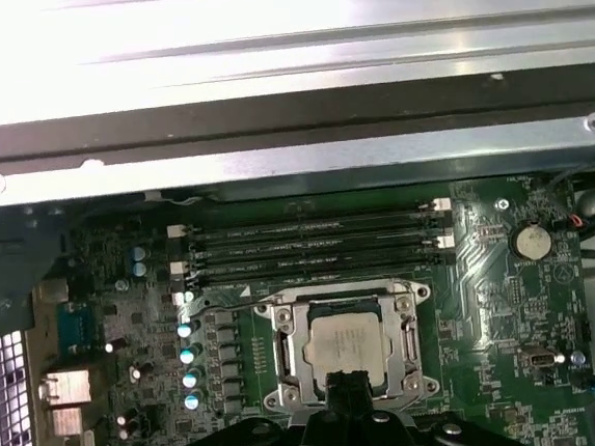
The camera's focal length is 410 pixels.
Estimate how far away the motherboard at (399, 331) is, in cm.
23.7
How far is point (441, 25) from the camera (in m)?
0.27
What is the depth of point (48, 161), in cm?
9.4
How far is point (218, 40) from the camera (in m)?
0.27
